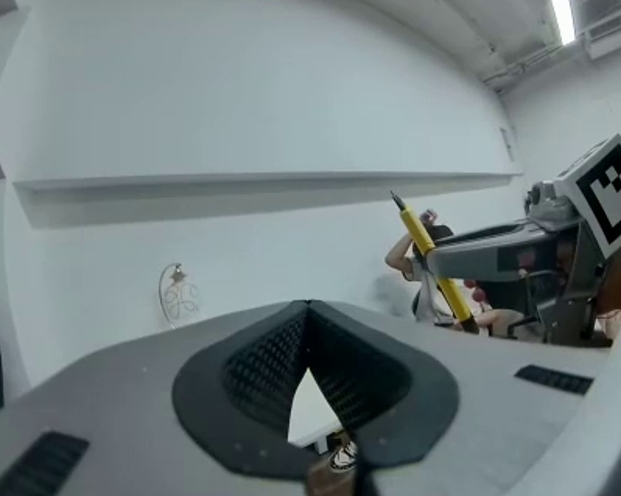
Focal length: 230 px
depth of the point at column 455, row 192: 71.6 in
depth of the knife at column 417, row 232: 8.2 in
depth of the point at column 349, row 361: 3.6 in
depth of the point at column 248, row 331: 3.5 in
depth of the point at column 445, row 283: 8.0 in
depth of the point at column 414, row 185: 60.5 in
